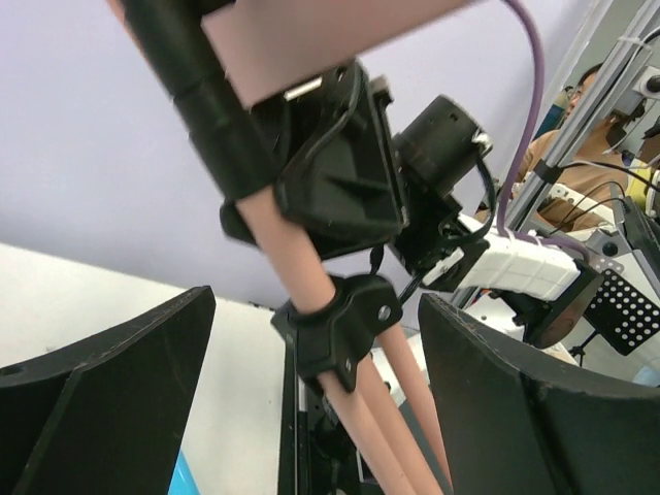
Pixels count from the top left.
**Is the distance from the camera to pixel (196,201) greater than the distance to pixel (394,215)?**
yes

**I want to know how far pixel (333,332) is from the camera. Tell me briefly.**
Pixel (333,332) has a depth from the camera of 165 millimeters.

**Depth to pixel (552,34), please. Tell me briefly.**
The photo places pixel (552,34) at a depth of 594 millimeters.

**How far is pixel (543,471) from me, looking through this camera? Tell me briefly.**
In camera coordinates, pixel (543,471) has a depth of 65 millimeters.

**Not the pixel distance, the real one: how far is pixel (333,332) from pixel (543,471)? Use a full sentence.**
In the real scene, pixel (333,332) and pixel (543,471) are separated by 105 millimeters, point to point.

